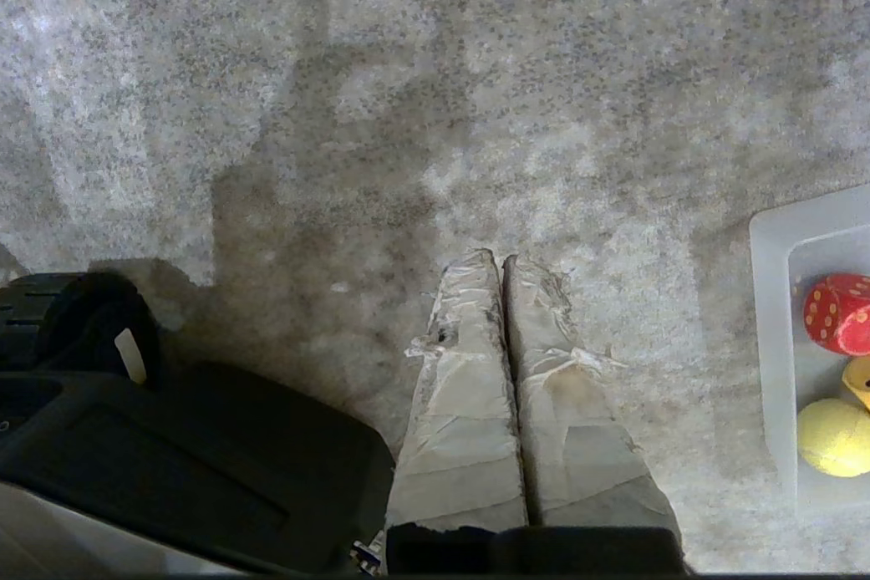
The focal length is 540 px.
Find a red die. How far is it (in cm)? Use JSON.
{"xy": [853, 312], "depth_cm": 40.4}
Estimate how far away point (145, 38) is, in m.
0.373
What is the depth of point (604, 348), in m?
0.473
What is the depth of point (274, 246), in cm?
44.3
